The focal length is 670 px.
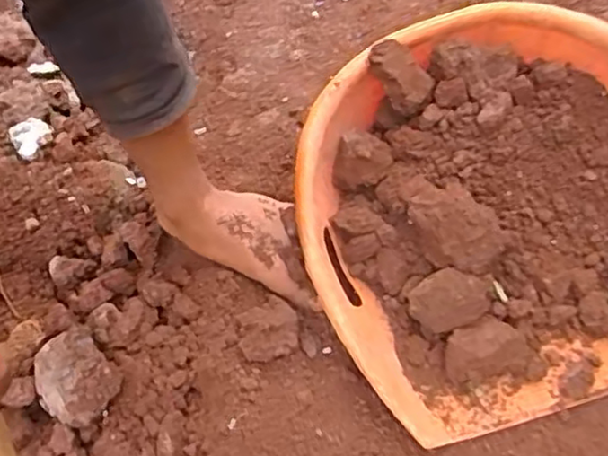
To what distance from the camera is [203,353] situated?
722 mm

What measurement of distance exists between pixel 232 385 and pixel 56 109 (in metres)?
0.60

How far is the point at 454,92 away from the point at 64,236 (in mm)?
512

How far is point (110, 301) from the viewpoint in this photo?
2.569 feet

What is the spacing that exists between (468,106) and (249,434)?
0.40 m

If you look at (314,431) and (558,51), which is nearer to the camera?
(314,431)

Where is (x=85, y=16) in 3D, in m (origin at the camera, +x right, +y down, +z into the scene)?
(-0.179, -0.173, 0.536)

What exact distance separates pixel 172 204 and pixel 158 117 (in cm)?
13.2

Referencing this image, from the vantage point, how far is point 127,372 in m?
0.73

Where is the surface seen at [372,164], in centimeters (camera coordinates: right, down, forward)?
(7.0, -6.6, 69.2)

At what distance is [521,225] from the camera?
681 mm

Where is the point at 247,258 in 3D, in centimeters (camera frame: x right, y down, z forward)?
(-6.2, 3.2, 71.9)

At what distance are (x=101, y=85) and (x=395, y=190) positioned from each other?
30.2 centimetres

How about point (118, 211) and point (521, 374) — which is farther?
point (118, 211)

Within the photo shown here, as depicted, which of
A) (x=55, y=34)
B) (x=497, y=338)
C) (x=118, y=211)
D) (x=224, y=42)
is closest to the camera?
(x=55, y=34)

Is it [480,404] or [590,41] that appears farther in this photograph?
[590,41]

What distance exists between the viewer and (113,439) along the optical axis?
0.71m

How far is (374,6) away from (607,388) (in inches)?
26.36

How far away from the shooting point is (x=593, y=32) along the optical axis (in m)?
0.69

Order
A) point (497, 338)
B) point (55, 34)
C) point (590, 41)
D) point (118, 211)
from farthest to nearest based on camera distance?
point (118, 211)
point (590, 41)
point (497, 338)
point (55, 34)

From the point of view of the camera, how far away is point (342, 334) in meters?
0.64

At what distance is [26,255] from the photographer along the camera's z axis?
82.3 cm

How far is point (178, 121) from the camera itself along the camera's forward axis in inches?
25.60
